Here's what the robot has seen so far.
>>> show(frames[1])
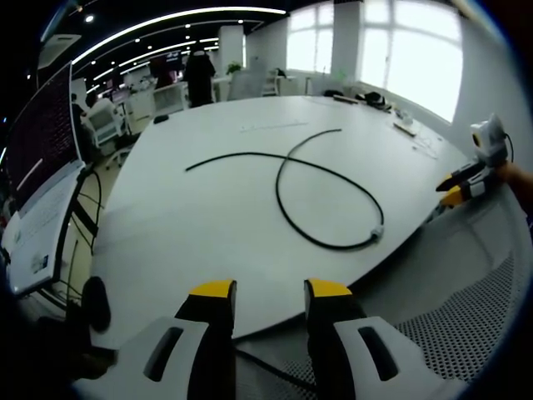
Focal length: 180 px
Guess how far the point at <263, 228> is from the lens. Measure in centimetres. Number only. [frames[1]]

29.3

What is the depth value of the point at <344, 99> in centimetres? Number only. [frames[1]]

119.4

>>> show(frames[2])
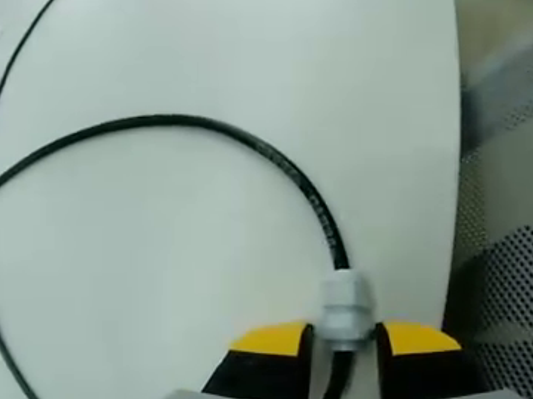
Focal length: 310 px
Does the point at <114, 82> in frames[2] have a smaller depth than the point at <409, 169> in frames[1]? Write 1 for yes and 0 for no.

1

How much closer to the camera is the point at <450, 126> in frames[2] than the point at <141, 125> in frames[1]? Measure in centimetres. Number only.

298.5

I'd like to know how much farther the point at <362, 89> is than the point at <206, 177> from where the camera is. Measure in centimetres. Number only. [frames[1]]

165.1

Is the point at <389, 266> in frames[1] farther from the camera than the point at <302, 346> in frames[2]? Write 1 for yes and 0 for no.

1

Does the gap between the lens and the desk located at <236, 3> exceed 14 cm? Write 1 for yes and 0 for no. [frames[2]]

1

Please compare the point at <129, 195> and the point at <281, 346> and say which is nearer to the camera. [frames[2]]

point at <281, 346>

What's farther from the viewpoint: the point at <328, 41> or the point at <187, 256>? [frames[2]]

point at <328, 41>

